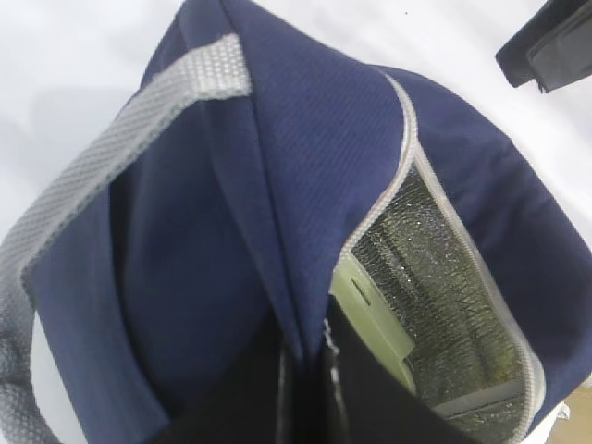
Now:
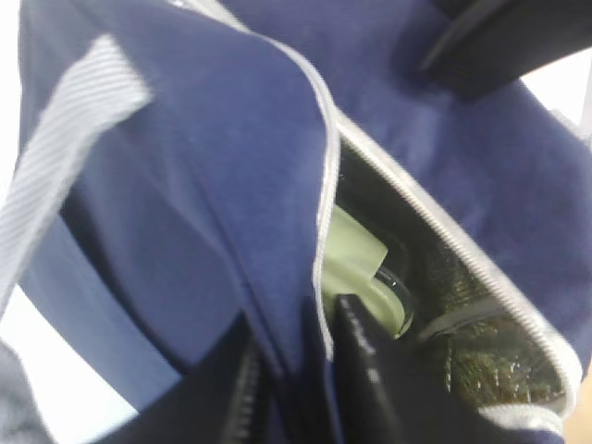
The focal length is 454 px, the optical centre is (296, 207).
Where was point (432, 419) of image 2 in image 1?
on the gripper
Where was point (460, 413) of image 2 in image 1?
on the gripper
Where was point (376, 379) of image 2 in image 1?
on the gripper
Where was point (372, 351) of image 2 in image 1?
on the gripper
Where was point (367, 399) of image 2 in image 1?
on the gripper
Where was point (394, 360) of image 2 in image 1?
on the gripper
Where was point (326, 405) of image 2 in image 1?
on the gripper
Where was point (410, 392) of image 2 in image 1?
on the gripper
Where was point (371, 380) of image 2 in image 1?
on the gripper
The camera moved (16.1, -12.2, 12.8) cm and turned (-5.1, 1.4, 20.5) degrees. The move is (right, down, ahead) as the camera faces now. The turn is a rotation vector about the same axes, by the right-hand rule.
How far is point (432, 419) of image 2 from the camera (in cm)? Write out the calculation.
In image 1: it moves with the camera, so can't triangulate
Depth ≈ 6.6 cm
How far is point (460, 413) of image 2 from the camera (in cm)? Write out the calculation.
In image 1: it moves with the camera, so can't triangulate
Depth ≈ 6.8 cm
